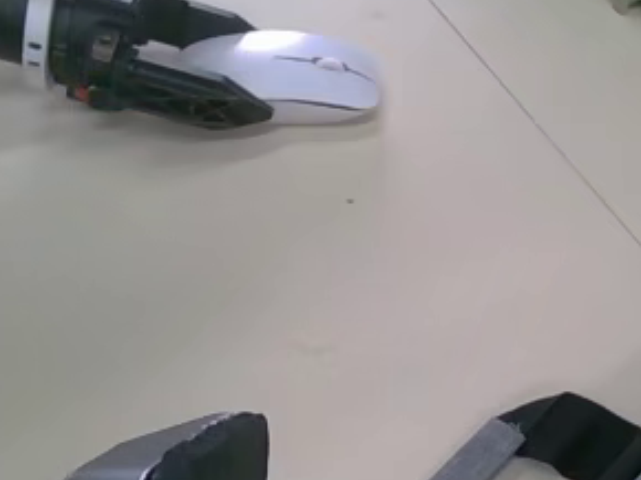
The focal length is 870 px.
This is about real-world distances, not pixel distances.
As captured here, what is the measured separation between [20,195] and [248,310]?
130mm

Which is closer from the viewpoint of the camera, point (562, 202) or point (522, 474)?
point (522, 474)

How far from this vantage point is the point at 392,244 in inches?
16.87

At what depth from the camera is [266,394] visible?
0.368 metres

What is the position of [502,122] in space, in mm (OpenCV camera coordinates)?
(103, -66, 493)

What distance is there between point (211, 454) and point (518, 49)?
491 mm

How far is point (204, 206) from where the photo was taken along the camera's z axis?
17.37 inches

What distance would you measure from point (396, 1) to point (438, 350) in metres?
0.267

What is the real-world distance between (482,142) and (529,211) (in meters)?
0.054

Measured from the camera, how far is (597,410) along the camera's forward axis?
1.160 ft

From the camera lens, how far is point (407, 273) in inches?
16.39

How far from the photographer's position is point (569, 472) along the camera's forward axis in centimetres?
34.0

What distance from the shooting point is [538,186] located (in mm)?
460

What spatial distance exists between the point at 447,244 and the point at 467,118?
0.097 metres

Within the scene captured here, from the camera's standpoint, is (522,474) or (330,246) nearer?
(522,474)

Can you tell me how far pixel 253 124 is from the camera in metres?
0.483

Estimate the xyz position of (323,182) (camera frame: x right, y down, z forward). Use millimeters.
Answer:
(3, -29, 455)

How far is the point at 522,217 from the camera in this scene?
445 millimetres

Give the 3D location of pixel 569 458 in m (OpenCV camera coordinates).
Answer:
(0.102, 0.090, 0.343)
